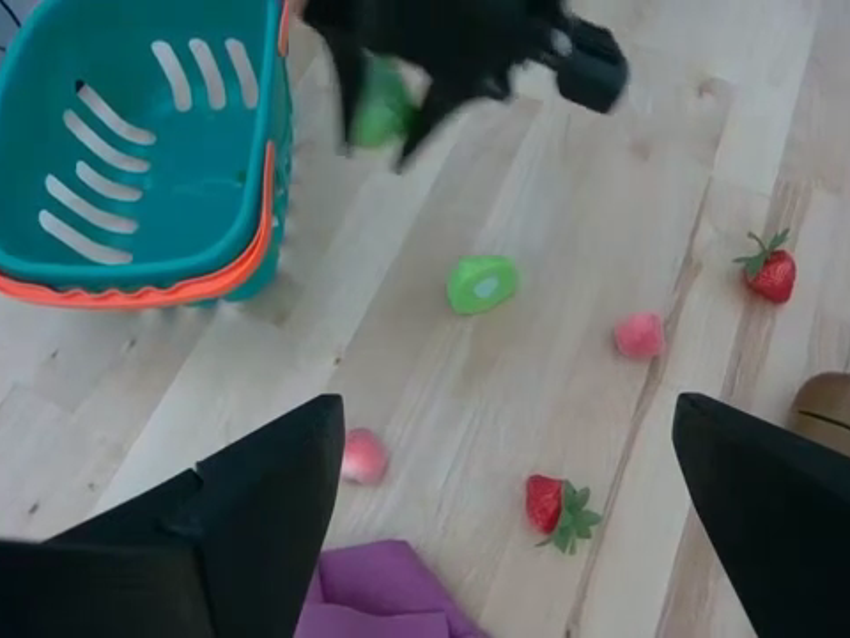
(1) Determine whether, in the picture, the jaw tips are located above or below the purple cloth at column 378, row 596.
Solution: above
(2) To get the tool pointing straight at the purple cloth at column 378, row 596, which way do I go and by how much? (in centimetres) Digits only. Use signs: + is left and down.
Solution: [+5.6, +18.6]
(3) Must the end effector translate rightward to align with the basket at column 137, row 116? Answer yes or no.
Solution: no
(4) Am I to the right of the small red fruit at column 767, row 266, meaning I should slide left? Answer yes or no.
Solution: no
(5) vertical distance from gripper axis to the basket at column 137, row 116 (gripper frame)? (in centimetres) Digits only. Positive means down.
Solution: -5.7
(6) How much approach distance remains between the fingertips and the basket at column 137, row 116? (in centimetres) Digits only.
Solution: 36.2
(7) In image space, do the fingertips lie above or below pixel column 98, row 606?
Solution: above
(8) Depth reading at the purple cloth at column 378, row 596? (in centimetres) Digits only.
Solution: 30.6
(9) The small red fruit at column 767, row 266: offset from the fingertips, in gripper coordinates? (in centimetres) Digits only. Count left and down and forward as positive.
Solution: [-18.9, +3.7, +26.9]
